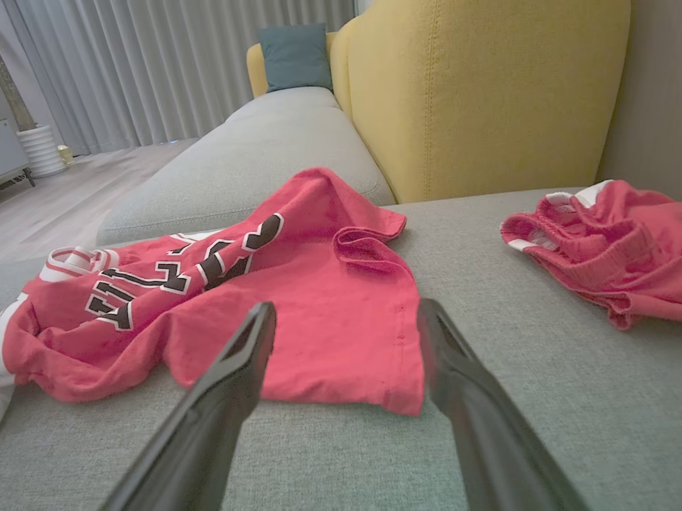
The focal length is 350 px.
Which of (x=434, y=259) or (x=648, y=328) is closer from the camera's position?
(x=648, y=328)

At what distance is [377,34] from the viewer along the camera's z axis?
2.450ft

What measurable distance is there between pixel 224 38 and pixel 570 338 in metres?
3.79

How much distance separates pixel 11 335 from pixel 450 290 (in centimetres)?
28.6

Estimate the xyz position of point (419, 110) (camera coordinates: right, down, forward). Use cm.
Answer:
(11.6, -21.3, 53.3)

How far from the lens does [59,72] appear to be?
3226 millimetres

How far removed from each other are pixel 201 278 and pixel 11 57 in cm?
415.2

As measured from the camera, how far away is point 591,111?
51.4cm

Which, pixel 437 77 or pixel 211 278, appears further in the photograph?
pixel 437 77

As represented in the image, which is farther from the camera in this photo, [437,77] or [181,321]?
[437,77]

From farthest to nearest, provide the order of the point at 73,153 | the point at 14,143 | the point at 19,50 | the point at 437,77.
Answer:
the point at 73,153
the point at 19,50
the point at 14,143
the point at 437,77

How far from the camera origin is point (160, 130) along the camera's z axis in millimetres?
3521

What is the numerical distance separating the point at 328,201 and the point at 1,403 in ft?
0.89

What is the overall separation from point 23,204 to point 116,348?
8.987ft

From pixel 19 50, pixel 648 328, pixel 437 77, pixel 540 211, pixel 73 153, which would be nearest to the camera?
pixel 648 328

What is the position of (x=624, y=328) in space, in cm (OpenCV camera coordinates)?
(16.9, 4.4, 20.2)

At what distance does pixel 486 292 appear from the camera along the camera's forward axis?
252mm

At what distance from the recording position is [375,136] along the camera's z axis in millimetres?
856

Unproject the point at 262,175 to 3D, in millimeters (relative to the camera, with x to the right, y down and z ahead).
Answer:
(-149, -150, 678)

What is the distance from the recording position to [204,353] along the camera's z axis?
0.687 feet

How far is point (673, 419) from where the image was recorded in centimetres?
15.5

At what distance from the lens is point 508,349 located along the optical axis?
203 mm

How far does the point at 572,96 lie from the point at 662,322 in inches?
16.39
